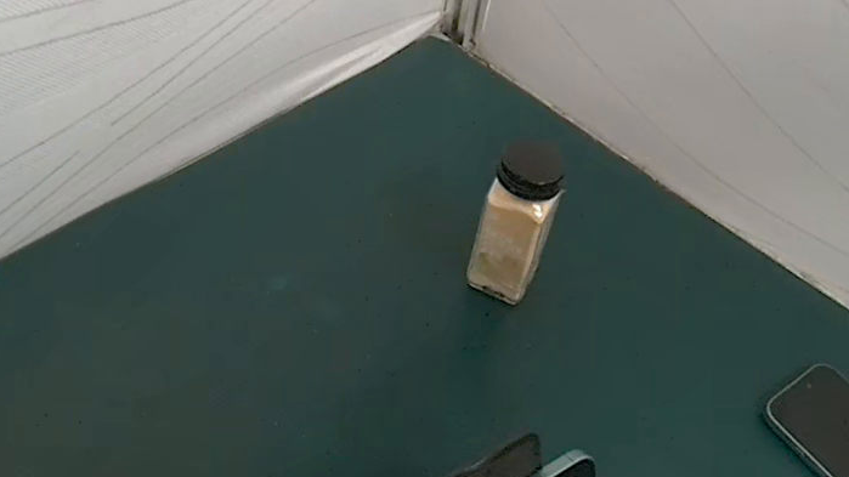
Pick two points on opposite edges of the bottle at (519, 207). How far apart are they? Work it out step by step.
Real span ≈ 11.0 cm
Edges: (490, 294), (542, 142)
Span in pixels = sqrt((542 - 490)^2 + (294 - 142)^2) = 161 px
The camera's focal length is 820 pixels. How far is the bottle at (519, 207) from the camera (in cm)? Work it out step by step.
Depth = focal length * real span / span in pixels = 820 * 11.0 / 161 = 56.0 cm
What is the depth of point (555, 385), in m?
0.55
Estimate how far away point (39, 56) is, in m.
0.52
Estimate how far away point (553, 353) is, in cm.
56.4
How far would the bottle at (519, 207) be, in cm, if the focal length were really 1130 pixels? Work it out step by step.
Depth = focal length * real span / span in pixels = 1130 * 11.0 / 161 = 77.2 cm
